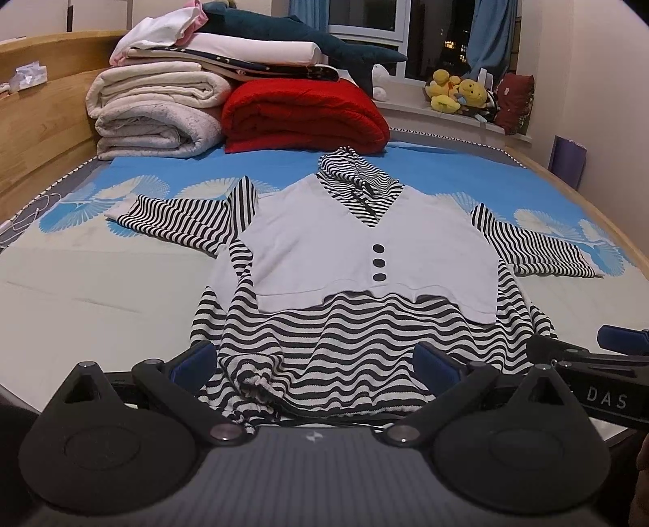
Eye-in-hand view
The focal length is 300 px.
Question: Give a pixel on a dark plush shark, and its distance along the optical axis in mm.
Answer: (276, 27), 868 mm

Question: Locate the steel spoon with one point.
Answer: not in this picture

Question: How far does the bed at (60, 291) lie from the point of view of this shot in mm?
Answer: 398 mm

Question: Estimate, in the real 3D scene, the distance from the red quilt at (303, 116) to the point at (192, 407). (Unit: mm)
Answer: 986 mm

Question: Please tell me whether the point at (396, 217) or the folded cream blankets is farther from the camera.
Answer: the folded cream blankets

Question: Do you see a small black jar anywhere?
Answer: no

